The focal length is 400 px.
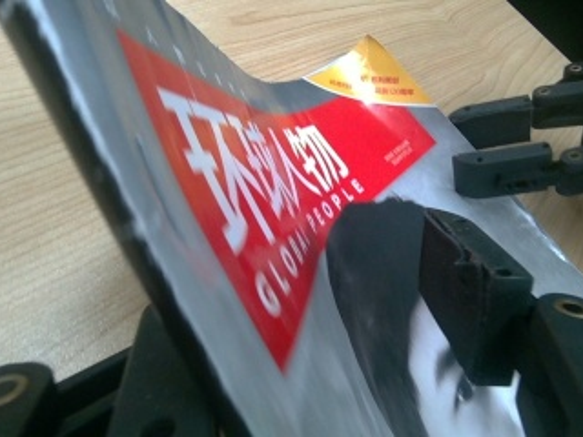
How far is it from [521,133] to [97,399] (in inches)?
8.19

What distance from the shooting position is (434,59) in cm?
25.7

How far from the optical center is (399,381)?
12.0 centimetres

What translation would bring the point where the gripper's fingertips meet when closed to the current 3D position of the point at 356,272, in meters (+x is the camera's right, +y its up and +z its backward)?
(0.008, -0.013, -0.027)

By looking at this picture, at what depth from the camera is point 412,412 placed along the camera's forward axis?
0.116 metres

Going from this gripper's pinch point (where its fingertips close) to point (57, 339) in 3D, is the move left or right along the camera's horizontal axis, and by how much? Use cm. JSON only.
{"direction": "left", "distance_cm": 7.9}

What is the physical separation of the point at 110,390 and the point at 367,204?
0.398 ft

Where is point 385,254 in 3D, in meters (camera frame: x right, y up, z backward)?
(0.037, -0.014, -0.153)

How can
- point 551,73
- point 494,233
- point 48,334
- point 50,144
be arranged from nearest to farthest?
point 48,334 → point 50,144 → point 494,233 → point 551,73

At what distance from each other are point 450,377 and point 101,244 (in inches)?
4.82

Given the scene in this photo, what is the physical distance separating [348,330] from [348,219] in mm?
49

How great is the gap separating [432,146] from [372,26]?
3.98 inches

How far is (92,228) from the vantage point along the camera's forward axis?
0.417ft

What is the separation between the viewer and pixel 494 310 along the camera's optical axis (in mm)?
69

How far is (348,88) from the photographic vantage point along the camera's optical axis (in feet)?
0.636

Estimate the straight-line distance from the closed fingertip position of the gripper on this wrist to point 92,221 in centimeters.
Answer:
8.0

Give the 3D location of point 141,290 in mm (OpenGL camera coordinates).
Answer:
(-46, -22, -124)

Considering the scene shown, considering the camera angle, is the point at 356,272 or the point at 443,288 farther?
the point at 356,272

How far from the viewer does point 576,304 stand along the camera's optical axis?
65mm

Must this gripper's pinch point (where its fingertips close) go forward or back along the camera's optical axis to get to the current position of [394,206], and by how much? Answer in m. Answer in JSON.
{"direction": "forward", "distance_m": 0.057}

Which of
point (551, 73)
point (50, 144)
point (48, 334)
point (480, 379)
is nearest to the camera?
point (480, 379)

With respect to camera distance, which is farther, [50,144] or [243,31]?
[243,31]

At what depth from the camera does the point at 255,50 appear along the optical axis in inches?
7.60

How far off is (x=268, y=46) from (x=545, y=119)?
144 millimetres

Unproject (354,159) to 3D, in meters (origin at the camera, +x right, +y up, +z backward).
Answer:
(0.028, 0.026, -0.174)

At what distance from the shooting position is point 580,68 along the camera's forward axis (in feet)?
0.633

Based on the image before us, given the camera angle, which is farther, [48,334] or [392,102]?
[392,102]
